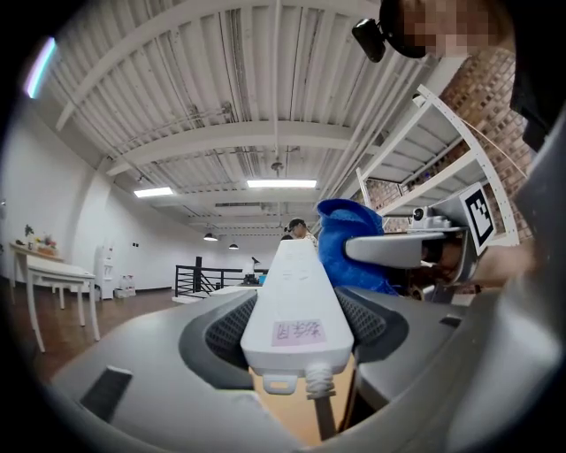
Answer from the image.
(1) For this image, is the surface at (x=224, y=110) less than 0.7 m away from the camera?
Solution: No.
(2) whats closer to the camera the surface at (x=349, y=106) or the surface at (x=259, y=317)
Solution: The surface at (x=259, y=317).
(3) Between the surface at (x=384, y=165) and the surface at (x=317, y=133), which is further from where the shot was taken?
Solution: The surface at (x=317, y=133).
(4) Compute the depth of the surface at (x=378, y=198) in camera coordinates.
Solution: About 1.97 m.
